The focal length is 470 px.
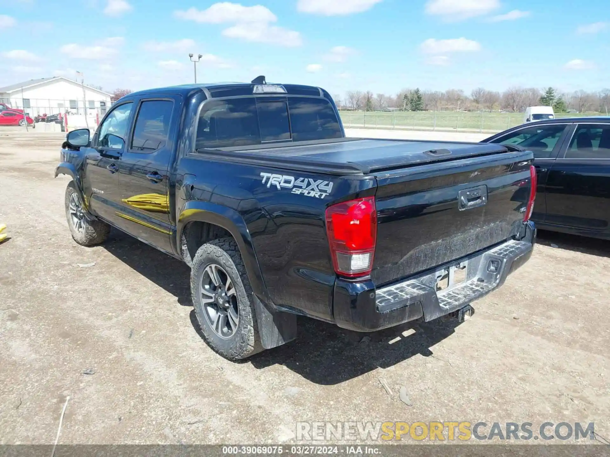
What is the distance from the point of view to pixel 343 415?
289cm

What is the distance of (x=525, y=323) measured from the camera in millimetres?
4074

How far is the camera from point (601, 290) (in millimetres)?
4781

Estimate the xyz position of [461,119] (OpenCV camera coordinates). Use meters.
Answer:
(15.09, -10.53, 45.62)

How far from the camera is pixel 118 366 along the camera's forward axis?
3.41 m

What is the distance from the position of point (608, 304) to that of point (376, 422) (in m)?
2.97

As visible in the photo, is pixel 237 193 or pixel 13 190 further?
pixel 13 190

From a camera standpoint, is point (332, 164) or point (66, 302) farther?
point (66, 302)

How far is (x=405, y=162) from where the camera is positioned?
2734mm

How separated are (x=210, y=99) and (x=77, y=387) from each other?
7.74 ft

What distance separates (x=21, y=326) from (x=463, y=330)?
3.72 metres

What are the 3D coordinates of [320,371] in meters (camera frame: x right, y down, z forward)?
(0.11, 1.02, 3.36)

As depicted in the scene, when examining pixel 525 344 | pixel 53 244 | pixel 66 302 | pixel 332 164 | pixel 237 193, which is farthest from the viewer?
pixel 53 244

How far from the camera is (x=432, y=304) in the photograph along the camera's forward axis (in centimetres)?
282

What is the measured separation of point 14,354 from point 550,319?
172 inches

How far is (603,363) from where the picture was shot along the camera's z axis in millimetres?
3465

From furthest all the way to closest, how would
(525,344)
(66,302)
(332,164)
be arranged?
(66,302), (525,344), (332,164)

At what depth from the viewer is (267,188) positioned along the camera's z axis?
2857mm

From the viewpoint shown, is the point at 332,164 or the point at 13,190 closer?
the point at 332,164

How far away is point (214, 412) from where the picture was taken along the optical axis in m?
2.91

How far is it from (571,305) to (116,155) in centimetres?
459

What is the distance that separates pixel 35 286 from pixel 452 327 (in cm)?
413

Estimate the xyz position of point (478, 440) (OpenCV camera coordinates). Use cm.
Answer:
(98, 120, 269)
